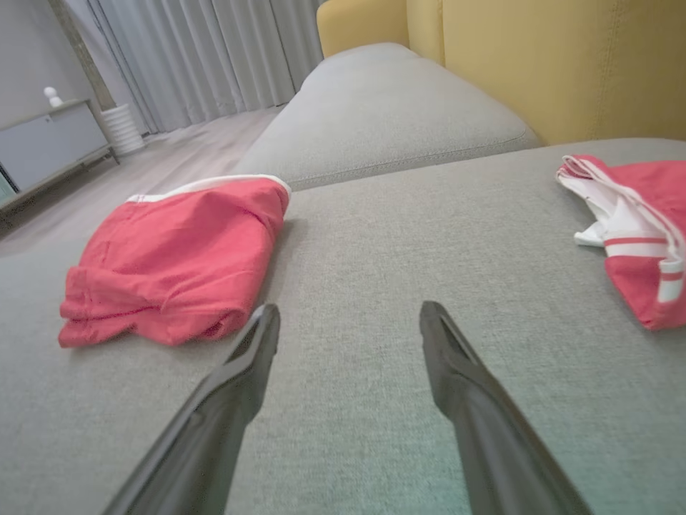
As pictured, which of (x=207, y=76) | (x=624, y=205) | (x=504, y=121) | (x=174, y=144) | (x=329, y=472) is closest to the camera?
(x=329, y=472)

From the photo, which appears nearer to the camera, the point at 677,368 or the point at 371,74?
the point at 677,368

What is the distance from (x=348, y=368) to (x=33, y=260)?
44.9 centimetres

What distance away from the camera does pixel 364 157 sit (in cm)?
58.6

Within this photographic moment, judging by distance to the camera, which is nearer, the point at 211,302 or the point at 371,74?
the point at 211,302

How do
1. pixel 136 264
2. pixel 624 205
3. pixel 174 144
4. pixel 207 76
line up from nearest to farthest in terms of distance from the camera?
pixel 624 205
pixel 136 264
pixel 174 144
pixel 207 76

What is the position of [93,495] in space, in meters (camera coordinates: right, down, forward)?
(-0.118, 0.112, 0.154)

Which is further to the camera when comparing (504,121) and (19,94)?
(19,94)

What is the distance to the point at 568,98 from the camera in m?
0.53

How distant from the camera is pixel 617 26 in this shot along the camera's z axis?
17.34 inches

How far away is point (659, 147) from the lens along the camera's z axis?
36.2 cm

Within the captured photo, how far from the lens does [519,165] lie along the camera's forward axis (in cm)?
35.3

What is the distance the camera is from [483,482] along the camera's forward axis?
0.204 ft

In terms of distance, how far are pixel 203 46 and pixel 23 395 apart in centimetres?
390.0

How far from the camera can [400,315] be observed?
0.666ft

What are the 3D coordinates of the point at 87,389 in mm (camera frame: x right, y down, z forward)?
(-155, 80, 206)

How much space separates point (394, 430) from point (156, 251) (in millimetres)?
212

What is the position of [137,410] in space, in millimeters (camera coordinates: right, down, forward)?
(-113, 83, 186)

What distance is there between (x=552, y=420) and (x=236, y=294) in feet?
0.57

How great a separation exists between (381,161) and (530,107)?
311mm

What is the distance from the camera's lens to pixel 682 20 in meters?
0.41

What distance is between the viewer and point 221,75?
3488mm

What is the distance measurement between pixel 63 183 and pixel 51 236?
1.30 meters
